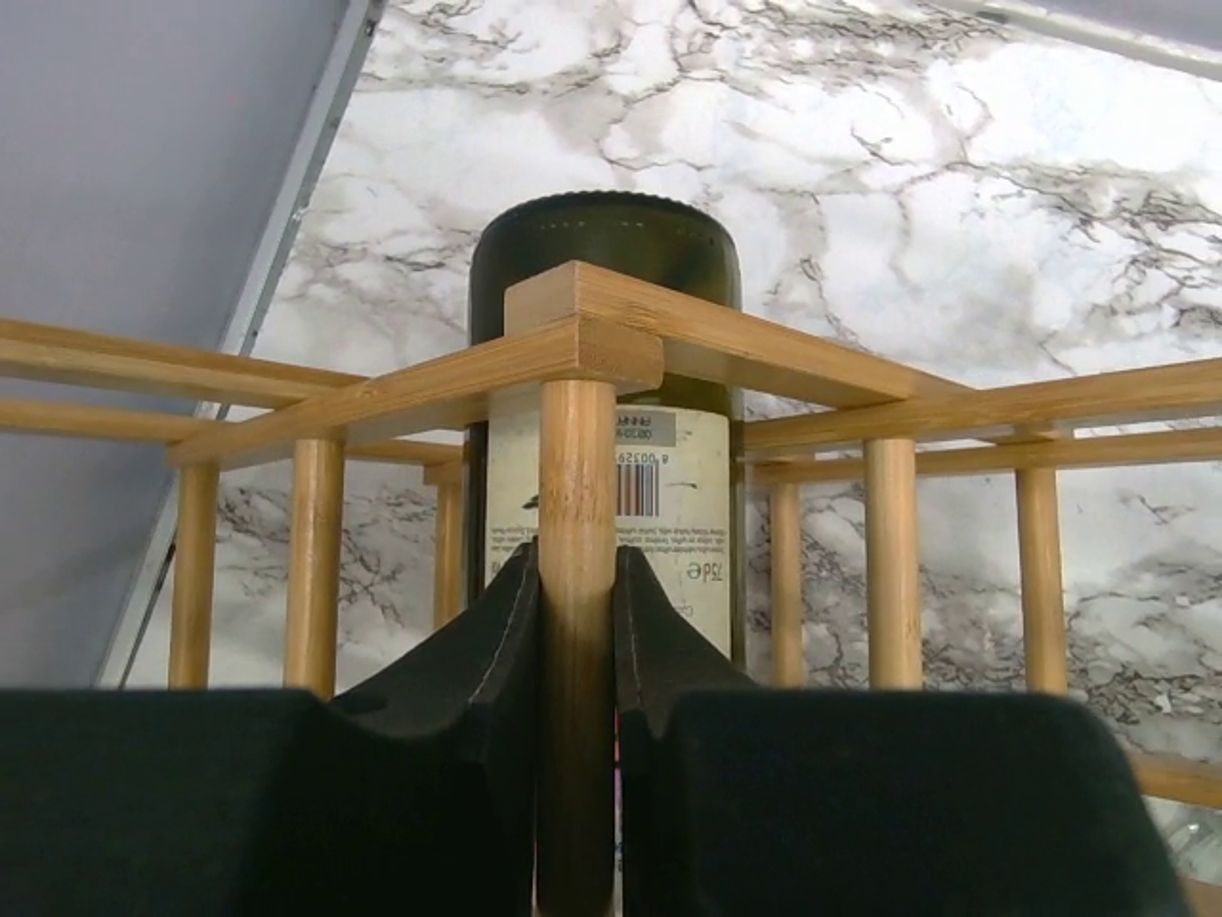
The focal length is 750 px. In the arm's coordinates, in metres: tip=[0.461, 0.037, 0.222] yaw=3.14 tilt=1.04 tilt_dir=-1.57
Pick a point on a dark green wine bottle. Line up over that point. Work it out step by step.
Dark green wine bottle: at (680, 430)
Spot straight below the gripper: (583, 562)
Offset right in the image ≈ 0.020 m
Offset up in the image ≈ 0.029 m
Image right, in the arm's axes = (cos(yaw), sin(yaw)) = (cos(3.14), sin(3.14)) = (-1.000, 0.002)
Image up, in the arm's axes = (-sin(yaw), cos(yaw)) = (-0.002, -1.000)
Move = offset right * image right + offset up * image up = 0.020 * (-1.000, 0.002) + 0.029 * (-0.002, -1.000) = (-0.020, -0.029) m
Target = tip + move = (0.461, 0.037) + (-0.020, -0.029) = (0.441, 0.008) m
Length of the move = sqrt((-0.020)^2 + (-0.029)^2) = 0.035 m
Lined up before the move (within 0.02 m)? 0.035 >= 0.02, so no
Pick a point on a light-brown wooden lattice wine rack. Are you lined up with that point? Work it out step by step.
Light-brown wooden lattice wine rack: at (592, 333)
Spot straight below the gripper: (583, 562)
Offset right in the image ≈ 0.003 m
Offset up in the image ≈ 0.036 m
Image right, in the arm's axes = (cos(yaw), sin(yaw)) = (cos(3.14), sin(3.14)) = (-1.000, 0.002)
Image up, in the arm's axes = (-sin(yaw), cos(yaw)) = (-0.002, -1.000)
Move = offset right * image right + offset up * image up = 0.003 * (-1.000, 0.002) + 0.036 * (-0.002, -1.000) = (-0.003, -0.036) m
Target = tip + move = (0.461, 0.037) + (-0.003, -0.036) = (0.458, 0.001) m
Length of the move = sqrt((-0.003)^2 + (-0.036)^2) = 0.036 m
Lined up (within 0.02 m)? 0.036 >= 0.02, so no
